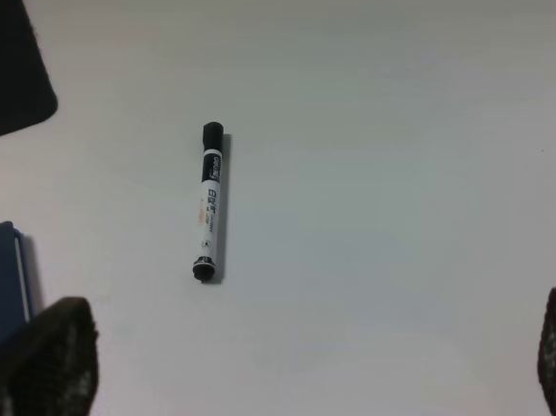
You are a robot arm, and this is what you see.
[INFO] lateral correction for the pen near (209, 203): left
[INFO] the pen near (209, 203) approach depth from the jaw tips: 30 centimetres
